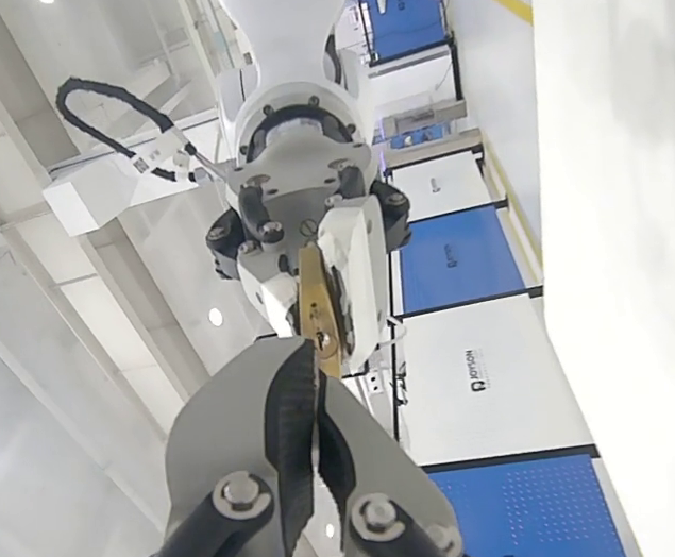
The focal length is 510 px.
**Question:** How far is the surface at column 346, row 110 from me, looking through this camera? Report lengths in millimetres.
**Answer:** 312 millimetres.

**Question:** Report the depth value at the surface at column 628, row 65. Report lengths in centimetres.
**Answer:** 38.2 centimetres.

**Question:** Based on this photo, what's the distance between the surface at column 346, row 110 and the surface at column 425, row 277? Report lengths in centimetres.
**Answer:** 411.5 centimetres.

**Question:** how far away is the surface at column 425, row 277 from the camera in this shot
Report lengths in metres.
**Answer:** 4.360 metres.

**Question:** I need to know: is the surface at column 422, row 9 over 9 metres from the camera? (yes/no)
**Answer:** No.

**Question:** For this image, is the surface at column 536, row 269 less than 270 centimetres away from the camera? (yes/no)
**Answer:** No.

